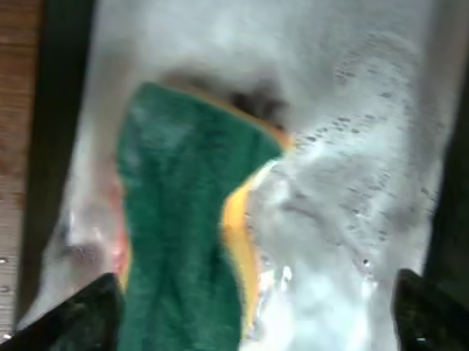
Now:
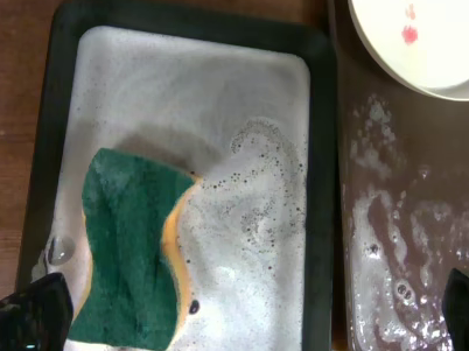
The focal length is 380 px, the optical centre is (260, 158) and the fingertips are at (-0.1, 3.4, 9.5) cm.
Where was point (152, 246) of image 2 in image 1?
[210, 238]
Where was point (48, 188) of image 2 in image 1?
[64, 137]
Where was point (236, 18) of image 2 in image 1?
out of view
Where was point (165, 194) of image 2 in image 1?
[235, 166]
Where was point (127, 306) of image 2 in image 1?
[174, 313]
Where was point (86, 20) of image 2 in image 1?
out of view
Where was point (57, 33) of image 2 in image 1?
out of view
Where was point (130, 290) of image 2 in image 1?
[178, 293]
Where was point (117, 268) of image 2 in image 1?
[162, 261]
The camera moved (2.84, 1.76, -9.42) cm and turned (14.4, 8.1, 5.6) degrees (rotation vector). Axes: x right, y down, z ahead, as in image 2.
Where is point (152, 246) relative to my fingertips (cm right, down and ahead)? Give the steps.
Match in image 1: (210, 238)
Lens distortion: small
With the camera's turn undone = (210, 238) rotated by (-14.4, -8.1, -5.6) degrees = (160, 358)
Parallax in y = 358 − 246 = 112 px
Pixels from centre = 358 − 158 = 200 px
Depth = (focal length × move down − pixels from centre × move ahead) / parallax = (380 × 1.76 − 200 × (-9.42)) / 112 = (668.8 − (-1884)) / 112 = 2552.8 / 112 = 22.8 cm
Right of the camera = (x − centre x) × depth / focal length = (152 − 260) × 22.8 / 380 = -6.5 cm
Down from the camera = (y − centre y) × depth / focal length = (246 − 158) × 22.8 / 380 = 5.3 cm
From the fingertips = (right, down, depth) − fingertips = (-6.5, 5.3, 22.8) − (-0.1, 3.4, 9.5) = (-6.4, 1.9, 13.3) cm
Between the fingers? no
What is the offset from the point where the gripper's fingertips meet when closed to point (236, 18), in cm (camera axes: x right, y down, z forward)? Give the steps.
Match in image 1: out of view, so can't triangulate
Depth ≈ 26.8 cm
Right of the camera = (x − centre x) × depth / focal length = (236 − 260) × 26.8 / 380 = -1.7 cm
Down from the camera = (y − centre y) × depth / focal length = (18 − 158) × 26.8 / 380 = -9.9 cm
From the fingertips = (right, down, depth) − fingertips = (-1.7, -9.9, 26.8) − (-0.1, 3.4, 9.5) = (-1.6, -13.3, 17.3) cm
Between the fingers? no
